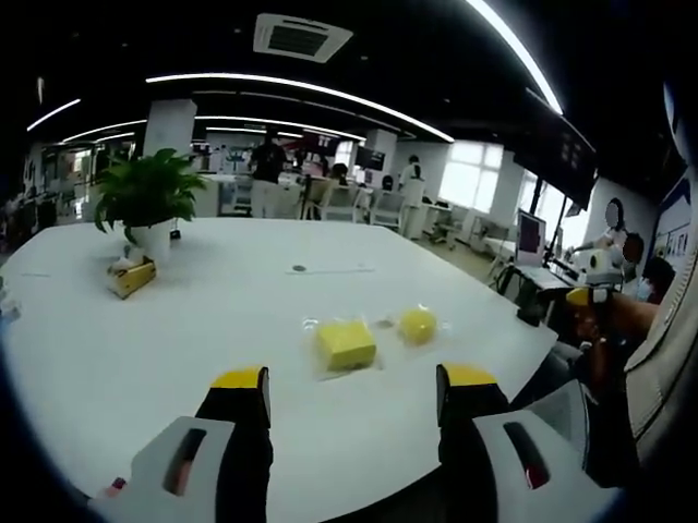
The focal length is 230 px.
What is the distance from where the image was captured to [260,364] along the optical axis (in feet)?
1.05

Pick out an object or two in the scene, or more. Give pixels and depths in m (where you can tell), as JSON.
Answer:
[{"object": "potted plant", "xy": [147, 201]}, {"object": "small yellow box", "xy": [133, 279]}, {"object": "square yellow silicone block", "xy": [346, 344], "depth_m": 0.354}, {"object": "white table", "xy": [164, 327], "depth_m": 0.312}, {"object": "rounder yellow block", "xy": [417, 324], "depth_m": 0.451}]

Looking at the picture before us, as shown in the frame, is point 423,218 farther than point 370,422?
Yes

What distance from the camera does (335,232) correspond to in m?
1.09

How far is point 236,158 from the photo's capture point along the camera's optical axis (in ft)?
15.02

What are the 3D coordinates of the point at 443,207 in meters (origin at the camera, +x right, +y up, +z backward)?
(2.010, 1.212, -4.807)

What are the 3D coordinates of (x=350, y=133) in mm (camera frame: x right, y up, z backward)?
(-87, 3986, -6409)

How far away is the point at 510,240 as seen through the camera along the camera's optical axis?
392.4 centimetres

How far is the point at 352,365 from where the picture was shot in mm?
364

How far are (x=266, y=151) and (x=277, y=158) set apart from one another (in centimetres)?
17.1

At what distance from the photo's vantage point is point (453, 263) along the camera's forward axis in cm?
367.5

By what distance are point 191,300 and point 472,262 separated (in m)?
4.42

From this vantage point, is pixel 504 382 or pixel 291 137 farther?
pixel 291 137

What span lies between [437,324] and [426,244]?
4148 mm

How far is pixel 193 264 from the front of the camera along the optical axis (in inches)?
21.42

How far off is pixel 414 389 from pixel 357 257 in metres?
0.57

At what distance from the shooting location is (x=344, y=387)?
31.7 cm

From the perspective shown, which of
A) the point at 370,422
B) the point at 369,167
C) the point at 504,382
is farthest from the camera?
the point at 369,167
